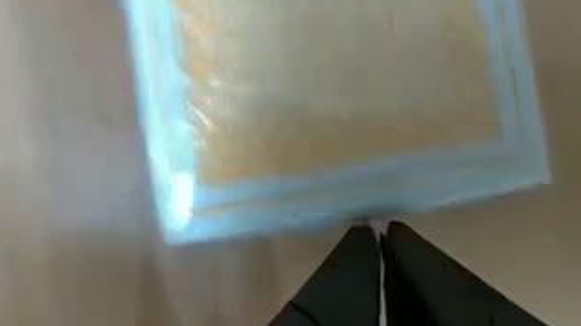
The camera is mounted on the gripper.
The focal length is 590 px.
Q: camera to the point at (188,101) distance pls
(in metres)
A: 0.104
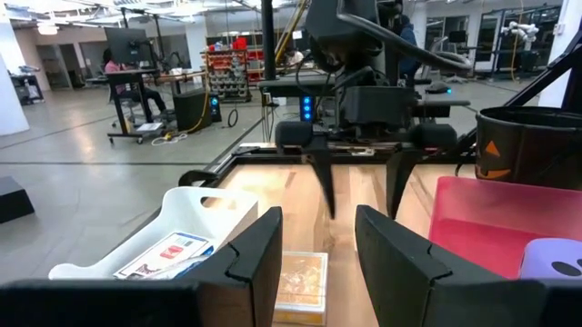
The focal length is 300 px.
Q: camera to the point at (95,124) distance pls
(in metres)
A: 4.887
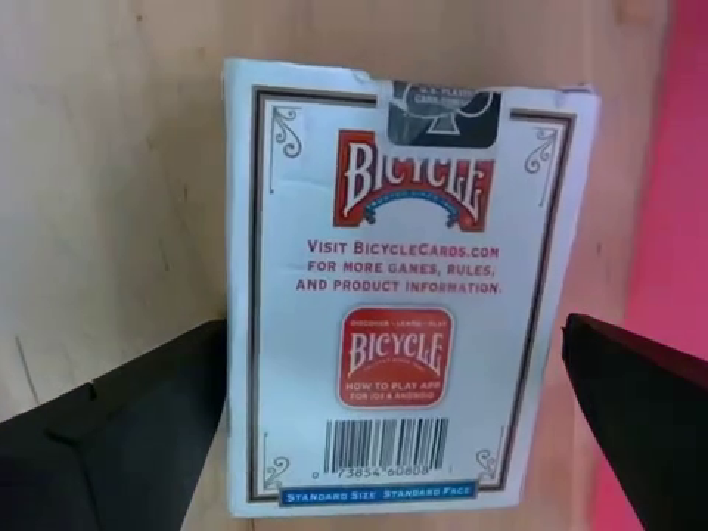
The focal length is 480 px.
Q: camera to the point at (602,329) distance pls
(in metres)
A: 0.095
